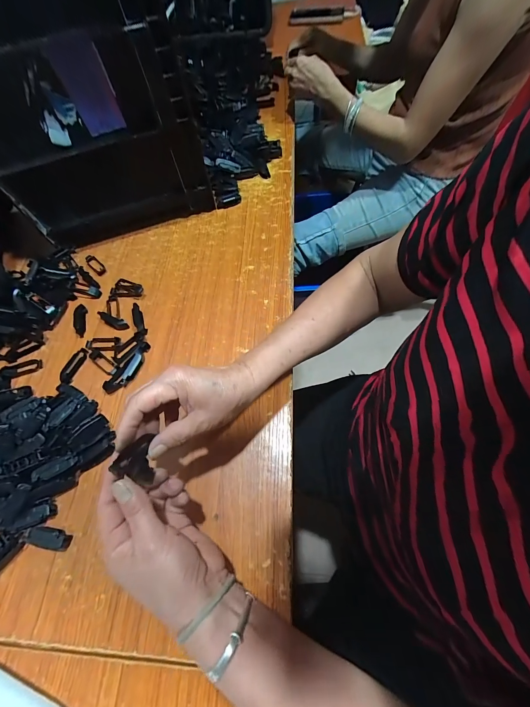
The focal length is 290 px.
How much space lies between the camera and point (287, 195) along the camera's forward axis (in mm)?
559

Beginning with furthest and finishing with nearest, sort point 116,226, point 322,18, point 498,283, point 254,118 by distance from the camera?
1. point 322,18
2. point 254,118
3. point 116,226
4. point 498,283

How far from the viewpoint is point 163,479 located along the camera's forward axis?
0.281 metres

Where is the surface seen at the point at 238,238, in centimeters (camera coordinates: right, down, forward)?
(-4.8, -20.5, 52.5)

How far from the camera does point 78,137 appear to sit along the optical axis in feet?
1.352

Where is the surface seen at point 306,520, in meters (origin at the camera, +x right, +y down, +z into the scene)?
(0.117, 0.471, 0.826)

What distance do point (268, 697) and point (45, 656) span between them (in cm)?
24.3

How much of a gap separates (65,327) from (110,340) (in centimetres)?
8.8

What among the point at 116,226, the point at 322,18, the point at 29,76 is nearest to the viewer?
the point at 29,76

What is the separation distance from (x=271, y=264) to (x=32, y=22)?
1.587ft

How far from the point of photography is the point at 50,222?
493 millimetres

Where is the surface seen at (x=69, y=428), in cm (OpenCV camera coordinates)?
(-25.0, 9.6, 37.5)

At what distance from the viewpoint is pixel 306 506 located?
32.96 inches

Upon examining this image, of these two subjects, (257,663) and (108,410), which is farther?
(108,410)

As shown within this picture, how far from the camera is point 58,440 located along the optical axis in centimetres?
36.0

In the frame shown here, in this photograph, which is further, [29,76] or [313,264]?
[313,264]

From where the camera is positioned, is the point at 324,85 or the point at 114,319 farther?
the point at 324,85

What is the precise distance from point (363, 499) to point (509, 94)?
0.755m

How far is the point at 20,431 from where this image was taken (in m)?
0.355

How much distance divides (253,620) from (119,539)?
12.5cm

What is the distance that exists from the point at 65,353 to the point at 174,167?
13.48 inches

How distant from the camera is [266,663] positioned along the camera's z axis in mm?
211

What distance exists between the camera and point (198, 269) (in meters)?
0.502
